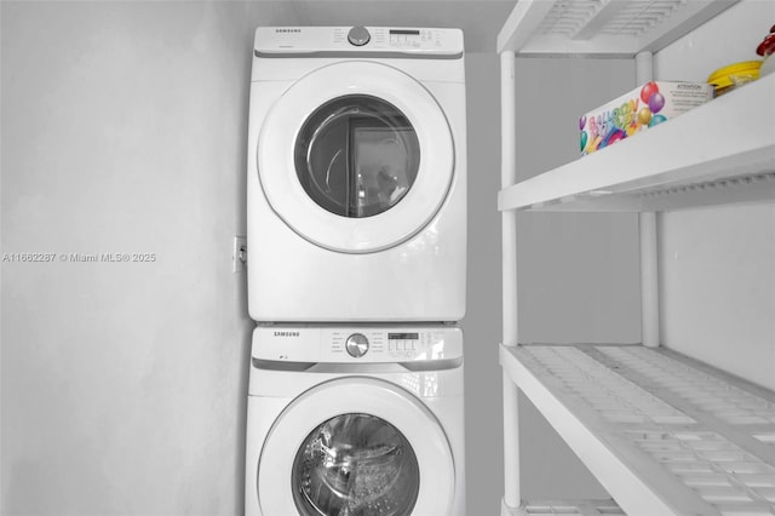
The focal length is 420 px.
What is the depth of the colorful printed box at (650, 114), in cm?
61.6
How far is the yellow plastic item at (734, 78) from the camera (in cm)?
61.3
